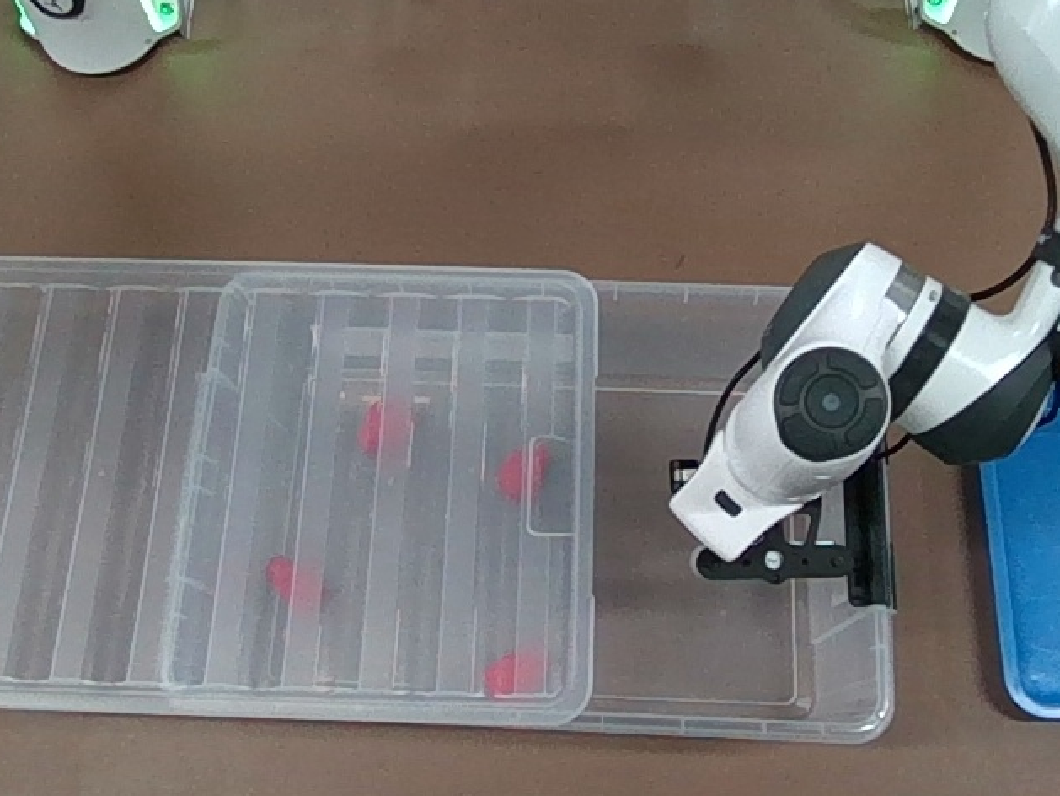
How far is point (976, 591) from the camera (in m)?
1.066
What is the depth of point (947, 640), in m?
1.056
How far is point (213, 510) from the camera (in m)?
0.921
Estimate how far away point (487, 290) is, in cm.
98.6
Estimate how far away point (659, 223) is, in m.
1.222
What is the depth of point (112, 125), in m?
1.283
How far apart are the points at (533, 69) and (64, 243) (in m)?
0.573
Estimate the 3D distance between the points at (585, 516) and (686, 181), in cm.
49.9
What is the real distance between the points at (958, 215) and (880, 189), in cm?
9.0
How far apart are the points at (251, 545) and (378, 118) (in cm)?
58.9
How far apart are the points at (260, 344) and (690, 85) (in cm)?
62.2
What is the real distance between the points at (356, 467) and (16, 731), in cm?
44.6
